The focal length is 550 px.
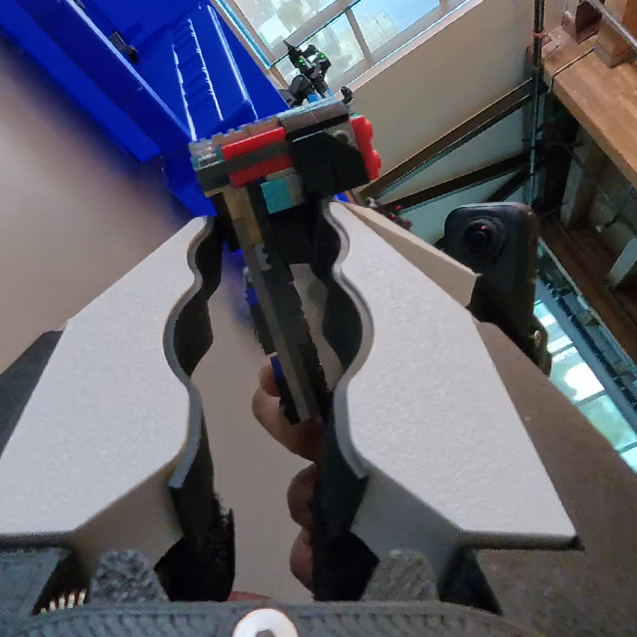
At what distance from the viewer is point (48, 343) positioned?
0.286 ft

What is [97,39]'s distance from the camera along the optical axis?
1.126 ft

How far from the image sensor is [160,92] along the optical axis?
49.7 cm

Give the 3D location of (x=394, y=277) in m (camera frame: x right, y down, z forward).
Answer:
(0.014, -0.008, 0.108)

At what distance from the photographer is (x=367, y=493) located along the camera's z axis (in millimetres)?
72

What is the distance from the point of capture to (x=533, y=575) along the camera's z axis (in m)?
0.065

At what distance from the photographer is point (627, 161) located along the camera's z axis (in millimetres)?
4783

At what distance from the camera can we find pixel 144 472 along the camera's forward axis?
0.070 meters

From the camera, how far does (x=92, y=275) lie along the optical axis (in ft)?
0.964

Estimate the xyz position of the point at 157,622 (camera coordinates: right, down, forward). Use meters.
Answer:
(-0.016, 0.028, 0.053)

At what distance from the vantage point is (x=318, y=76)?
2401 millimetres

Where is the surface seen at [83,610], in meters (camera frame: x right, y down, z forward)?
(-0.023, 0.028, 0.054)
